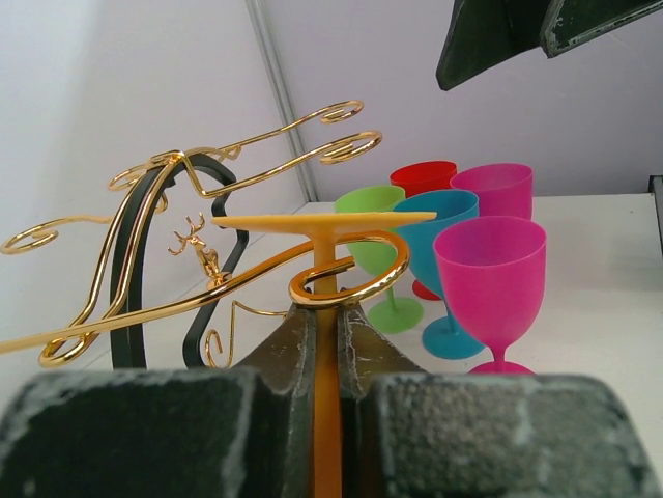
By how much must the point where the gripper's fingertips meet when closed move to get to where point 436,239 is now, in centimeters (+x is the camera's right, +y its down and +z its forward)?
(8.8, -2.7, 18.8)

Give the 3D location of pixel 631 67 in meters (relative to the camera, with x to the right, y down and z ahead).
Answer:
(0.467, -0.286, 0.628)

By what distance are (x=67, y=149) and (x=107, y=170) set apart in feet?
0.204

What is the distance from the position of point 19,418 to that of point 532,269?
30.4 cm

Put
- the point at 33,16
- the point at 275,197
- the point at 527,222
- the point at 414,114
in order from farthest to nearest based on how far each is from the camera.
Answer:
the point at 275,197 > the point at 414,114 > the point at 33,16 > the point at 527,222

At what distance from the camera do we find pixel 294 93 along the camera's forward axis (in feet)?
3.154

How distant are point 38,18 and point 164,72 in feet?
0.633

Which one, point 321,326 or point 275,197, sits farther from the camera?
point 275,197

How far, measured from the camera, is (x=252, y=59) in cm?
89.6

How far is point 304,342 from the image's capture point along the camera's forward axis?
95mm

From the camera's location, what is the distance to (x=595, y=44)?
24.98 inches

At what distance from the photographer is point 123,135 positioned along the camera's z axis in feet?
2.189

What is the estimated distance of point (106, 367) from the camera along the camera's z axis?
23.87 inches

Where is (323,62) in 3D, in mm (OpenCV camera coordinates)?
(-24, -412, 886)

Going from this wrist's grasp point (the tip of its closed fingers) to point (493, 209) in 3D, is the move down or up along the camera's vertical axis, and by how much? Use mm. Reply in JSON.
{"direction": "up", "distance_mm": 60}

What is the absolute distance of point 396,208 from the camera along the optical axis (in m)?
0.421

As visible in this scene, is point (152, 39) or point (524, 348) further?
point (152, 39)

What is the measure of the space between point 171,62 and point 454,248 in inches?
25.66

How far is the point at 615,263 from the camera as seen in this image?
51.1cm

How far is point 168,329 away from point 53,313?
0.164 metres

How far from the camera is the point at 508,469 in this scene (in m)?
0.030

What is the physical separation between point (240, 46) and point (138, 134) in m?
0.328

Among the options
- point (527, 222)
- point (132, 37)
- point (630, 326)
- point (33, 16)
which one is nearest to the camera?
point (527, 222)

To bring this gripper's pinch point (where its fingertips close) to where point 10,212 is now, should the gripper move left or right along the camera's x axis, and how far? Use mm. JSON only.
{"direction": "left", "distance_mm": 442}

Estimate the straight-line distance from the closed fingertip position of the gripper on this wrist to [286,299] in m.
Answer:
0.506

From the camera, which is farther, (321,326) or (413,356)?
(413,356)

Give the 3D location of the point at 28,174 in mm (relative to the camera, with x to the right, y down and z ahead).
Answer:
(-431, -105, 561)
